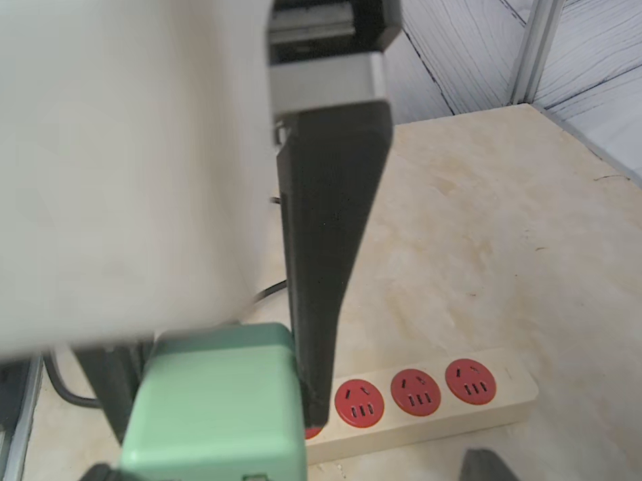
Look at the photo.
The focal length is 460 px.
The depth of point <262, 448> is 10 centimeters.
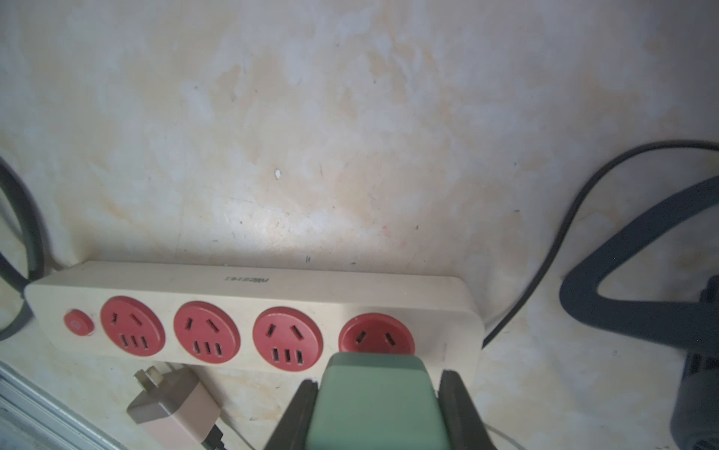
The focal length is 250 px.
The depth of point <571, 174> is 11 centimeters.
